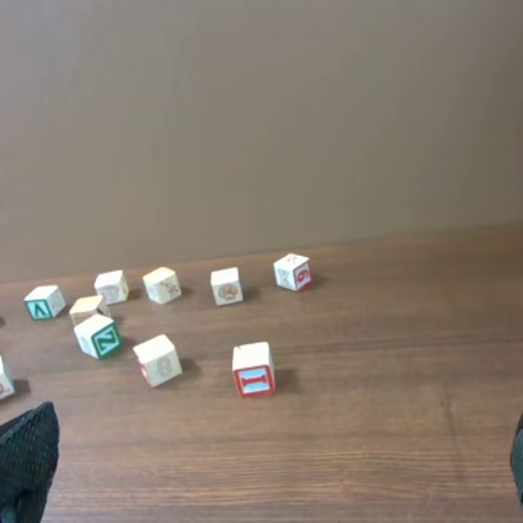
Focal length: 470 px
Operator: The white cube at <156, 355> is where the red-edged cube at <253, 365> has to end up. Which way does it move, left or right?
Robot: left
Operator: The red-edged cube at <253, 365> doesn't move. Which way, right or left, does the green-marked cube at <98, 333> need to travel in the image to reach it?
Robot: right
